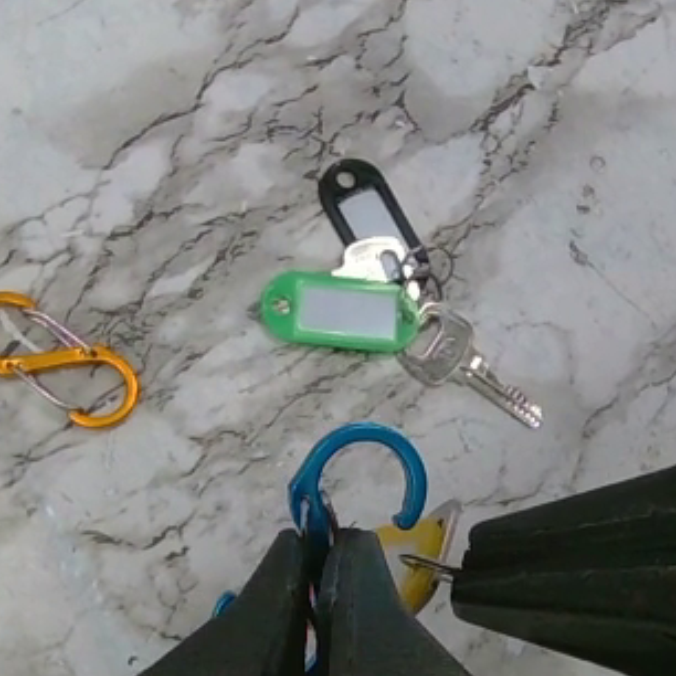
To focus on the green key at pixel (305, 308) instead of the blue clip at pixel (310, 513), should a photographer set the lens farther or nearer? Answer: farther
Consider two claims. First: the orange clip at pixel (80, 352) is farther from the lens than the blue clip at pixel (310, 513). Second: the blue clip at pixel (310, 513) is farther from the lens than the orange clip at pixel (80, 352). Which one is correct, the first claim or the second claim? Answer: the first claim
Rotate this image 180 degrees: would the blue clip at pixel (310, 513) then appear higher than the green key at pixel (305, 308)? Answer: yes
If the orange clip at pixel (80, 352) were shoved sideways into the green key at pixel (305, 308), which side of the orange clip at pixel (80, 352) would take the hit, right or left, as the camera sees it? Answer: right
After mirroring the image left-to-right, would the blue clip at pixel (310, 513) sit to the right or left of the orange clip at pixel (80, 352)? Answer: left
